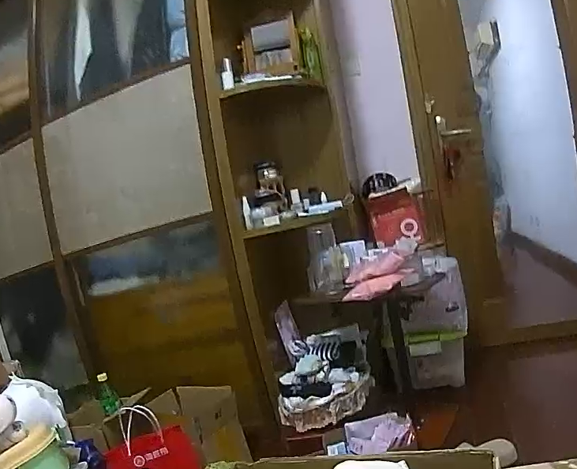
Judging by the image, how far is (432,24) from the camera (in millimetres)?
1836

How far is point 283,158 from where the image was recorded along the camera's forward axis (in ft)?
5.507

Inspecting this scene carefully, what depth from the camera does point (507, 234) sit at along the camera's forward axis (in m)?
1.903

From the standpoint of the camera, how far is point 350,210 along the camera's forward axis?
5.436 ft

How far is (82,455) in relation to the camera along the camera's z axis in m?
1.116

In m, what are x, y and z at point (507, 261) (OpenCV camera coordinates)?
(0.917, 0.095, 1.916)

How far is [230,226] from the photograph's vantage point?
4.814 feet

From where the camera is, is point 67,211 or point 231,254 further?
point 67,211

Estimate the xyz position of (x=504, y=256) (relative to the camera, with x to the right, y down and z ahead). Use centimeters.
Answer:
(90.4, 7.2, 191.5)

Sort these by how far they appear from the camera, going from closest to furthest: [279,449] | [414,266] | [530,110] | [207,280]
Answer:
[414,266] < [279,449] < [207,280] < [530,110]

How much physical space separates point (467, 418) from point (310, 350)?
1.835ft

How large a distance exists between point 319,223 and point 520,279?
1.011m

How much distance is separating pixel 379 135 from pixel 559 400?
1.223 meters

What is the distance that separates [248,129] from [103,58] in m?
0.607

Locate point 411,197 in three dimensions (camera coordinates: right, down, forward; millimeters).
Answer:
(449, -142, 1773)

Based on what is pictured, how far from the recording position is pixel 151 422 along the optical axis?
1128 mm

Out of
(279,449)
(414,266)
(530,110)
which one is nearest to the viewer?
(414,266)

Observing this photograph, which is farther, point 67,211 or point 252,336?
point 67,211

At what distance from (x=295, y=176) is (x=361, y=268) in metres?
0.489

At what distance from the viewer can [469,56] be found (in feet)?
5.980

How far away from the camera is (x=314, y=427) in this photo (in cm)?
132.9

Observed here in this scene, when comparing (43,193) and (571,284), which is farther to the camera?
(571,284)

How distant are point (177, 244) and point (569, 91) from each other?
1.626 metres
